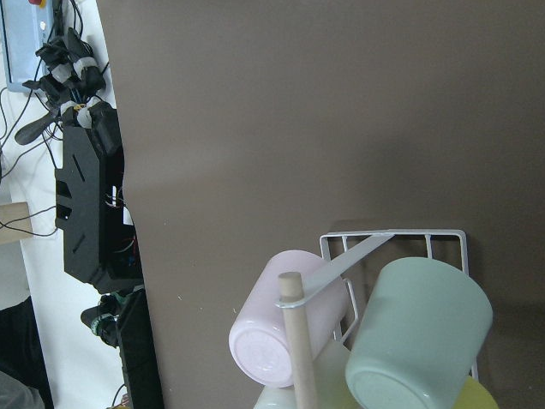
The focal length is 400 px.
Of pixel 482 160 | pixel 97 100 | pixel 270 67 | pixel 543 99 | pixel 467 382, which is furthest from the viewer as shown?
pixel 97 100

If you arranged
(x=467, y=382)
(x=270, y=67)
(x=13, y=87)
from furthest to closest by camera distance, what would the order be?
(x=13, y=87) > (x=270, y=67) > (x=467, y=382)

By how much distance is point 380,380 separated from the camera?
213mm

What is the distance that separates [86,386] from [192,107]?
2.897ft

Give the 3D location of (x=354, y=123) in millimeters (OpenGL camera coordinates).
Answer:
(76, 75, -371)

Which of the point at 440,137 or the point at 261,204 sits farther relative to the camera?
the point at 261,204

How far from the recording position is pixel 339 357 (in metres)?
0.303

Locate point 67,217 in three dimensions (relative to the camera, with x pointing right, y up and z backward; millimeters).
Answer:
(-344, -22, -667)

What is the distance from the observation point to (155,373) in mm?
621

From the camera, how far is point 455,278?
0.245 m

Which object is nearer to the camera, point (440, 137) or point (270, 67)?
point (440, 137)

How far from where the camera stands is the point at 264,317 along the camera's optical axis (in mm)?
261

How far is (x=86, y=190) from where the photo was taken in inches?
23.96

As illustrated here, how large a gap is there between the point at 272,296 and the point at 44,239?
937 mm

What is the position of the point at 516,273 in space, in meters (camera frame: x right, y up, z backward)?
(0.193, -0.055, -0.313)

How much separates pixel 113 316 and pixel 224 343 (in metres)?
0.314

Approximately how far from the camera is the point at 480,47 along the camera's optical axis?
30.3cm

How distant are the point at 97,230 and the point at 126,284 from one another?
0.098 meters

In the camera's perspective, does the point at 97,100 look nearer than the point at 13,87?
Yes

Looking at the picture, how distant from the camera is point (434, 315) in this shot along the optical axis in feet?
0.747

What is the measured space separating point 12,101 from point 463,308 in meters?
1.085

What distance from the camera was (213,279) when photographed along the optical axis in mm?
514

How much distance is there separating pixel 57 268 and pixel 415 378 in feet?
3.304
